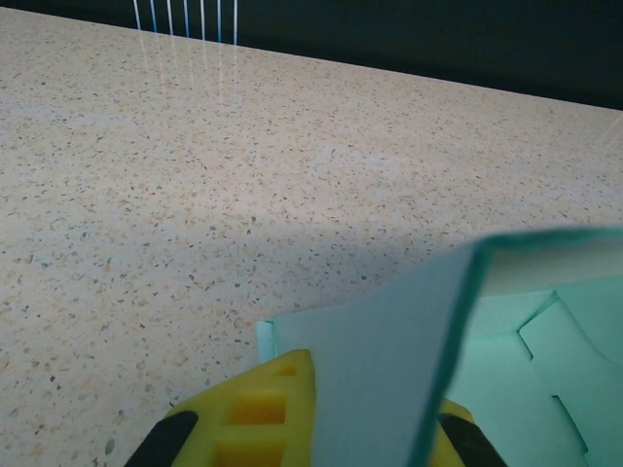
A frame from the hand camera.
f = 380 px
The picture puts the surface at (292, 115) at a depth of 0.340 m.
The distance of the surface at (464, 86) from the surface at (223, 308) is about 0.393 m.
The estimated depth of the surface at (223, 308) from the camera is 0.200 m.
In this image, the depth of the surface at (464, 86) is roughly 0.441 m.
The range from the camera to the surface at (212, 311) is 0.198 m.
